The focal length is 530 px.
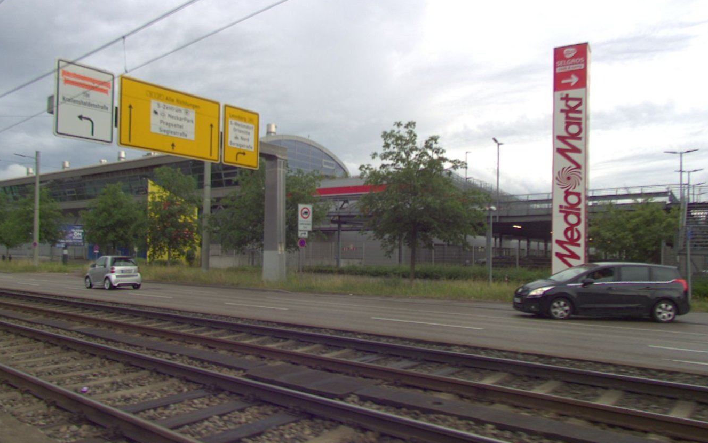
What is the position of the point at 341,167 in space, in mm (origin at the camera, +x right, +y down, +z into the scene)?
(-1993, -7842, 79770)

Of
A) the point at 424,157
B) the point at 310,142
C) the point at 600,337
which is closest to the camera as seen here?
the point at 600,337

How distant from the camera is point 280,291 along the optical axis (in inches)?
978

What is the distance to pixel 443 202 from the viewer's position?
2549 centimetres

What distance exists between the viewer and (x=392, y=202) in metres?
23.5

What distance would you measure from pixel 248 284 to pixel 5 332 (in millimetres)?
17546

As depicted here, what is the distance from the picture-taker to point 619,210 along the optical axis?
26.7m

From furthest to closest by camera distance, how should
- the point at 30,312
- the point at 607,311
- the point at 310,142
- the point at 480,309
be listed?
1. the point at 310,142
2. the point at 480,309
3. the point at 607,311
4. the point at 30,312

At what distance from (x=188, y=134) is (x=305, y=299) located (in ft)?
29.0

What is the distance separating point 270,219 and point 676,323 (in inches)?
725

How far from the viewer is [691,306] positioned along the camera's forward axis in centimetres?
1491

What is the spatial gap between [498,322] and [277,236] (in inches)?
627

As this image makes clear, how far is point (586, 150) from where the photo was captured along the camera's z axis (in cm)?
2126

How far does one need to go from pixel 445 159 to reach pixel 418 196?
270 centimetres

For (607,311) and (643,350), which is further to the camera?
(607,311)

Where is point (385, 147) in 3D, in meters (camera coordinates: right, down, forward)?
(1.45, -3.39, 25.57)

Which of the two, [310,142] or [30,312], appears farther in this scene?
[310,142]

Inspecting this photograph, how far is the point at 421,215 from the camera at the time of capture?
24718 mm

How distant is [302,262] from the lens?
39416 millimetres

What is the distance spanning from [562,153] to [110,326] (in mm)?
17852

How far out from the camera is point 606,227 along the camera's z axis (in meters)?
26.8

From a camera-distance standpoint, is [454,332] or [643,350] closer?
[643,350]

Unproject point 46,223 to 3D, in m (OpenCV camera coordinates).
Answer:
(-31.85, 0.18, 52.97)
